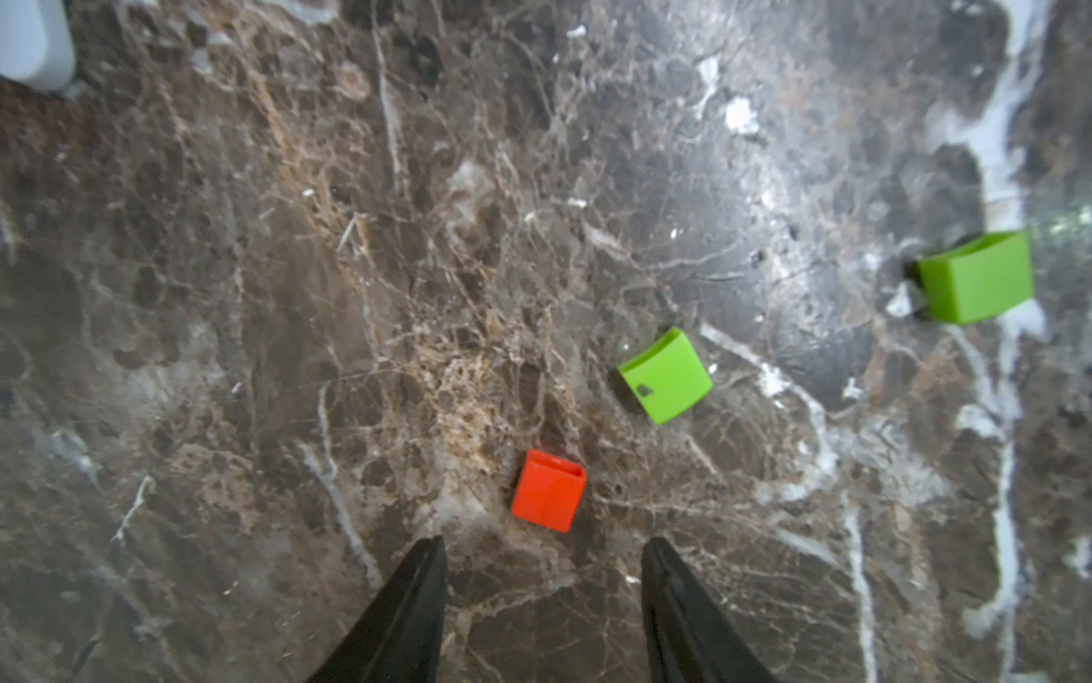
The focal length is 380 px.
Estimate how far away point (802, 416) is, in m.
0.11
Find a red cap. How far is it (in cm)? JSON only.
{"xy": [547, 490], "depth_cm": 10.6}
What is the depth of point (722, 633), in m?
0.07
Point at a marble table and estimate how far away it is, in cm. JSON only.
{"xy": [237, 295], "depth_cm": 10.4}
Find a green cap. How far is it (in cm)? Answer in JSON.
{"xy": [666, 377], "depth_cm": 9.7}
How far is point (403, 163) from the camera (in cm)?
9.8
